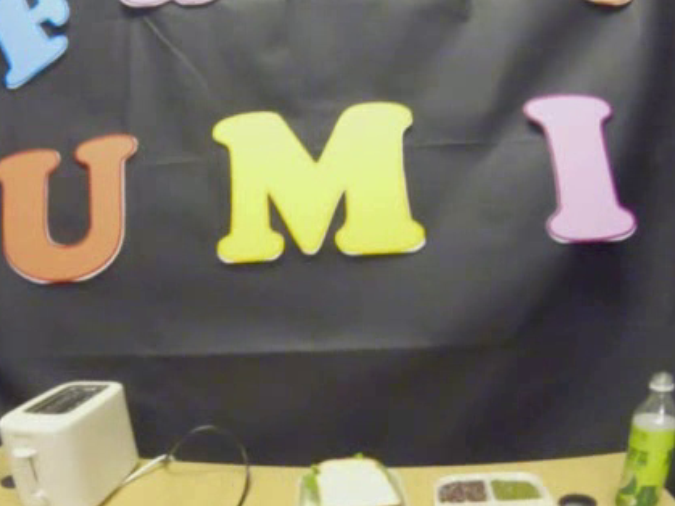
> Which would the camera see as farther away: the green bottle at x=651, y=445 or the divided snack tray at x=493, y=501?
The divided snack tray
